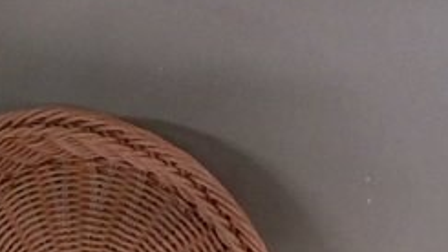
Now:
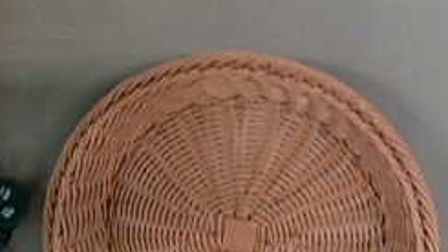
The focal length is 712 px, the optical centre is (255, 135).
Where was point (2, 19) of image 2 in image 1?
out of view
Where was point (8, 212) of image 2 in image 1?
out of view
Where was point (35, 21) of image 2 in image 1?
out of view
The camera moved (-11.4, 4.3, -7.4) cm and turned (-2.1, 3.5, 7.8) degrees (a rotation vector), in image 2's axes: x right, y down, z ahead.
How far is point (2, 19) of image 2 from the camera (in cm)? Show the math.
Same point in image 1: out of view, so can't triangulate
Estimated depth ~ 55.8 cm
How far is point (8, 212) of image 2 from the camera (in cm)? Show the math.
Same point in image 1: out of view, so can't triangulate
Estimated depth ~ 56.1 cm
